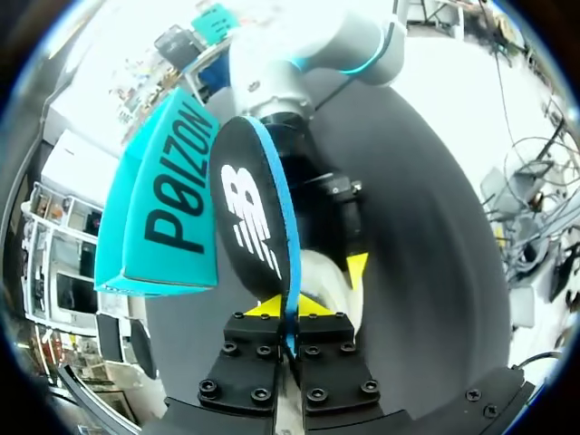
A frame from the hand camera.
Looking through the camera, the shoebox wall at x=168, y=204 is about 232 millimetres away.
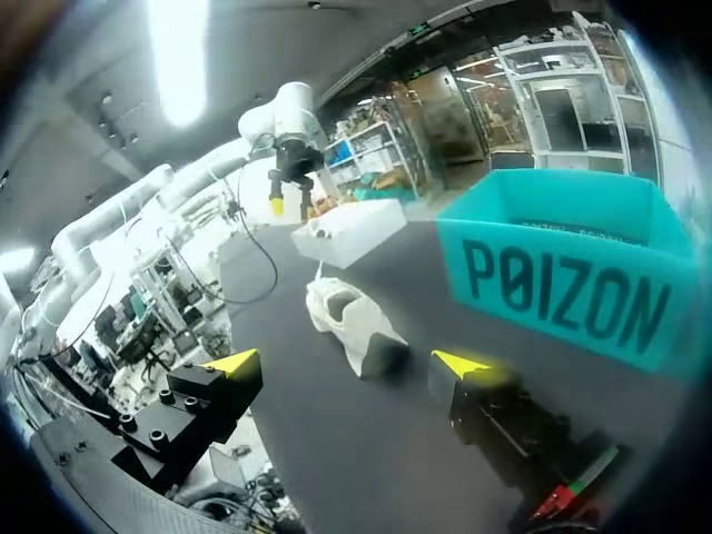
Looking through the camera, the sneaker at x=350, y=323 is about 301 millimetres away.
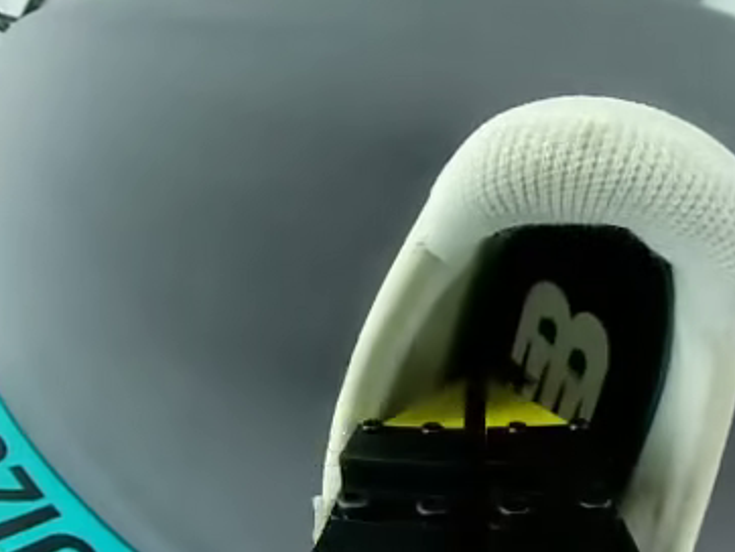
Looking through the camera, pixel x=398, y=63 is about 164 millimetres away.
